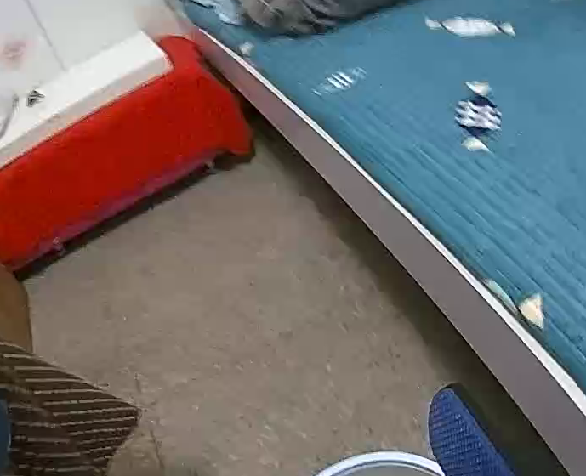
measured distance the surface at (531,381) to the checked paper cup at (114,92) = Not in view.
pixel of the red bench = (105,169)
